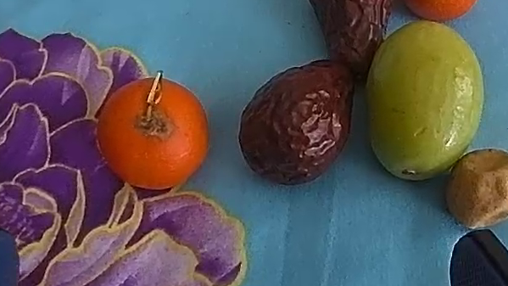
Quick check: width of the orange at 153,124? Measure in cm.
That'd be about 3.5 centimeters.

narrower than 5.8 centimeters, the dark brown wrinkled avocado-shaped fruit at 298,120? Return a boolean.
true

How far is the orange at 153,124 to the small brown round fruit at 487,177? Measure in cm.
It comes to 10.2 centimeters.

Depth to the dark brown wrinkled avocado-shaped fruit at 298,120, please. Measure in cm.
I'd say 15.2 centimeters.

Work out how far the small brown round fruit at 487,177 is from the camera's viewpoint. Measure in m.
Its depth is about 0.140 meters.

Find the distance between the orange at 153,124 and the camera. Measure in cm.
Looks like 15.7 centimeters.

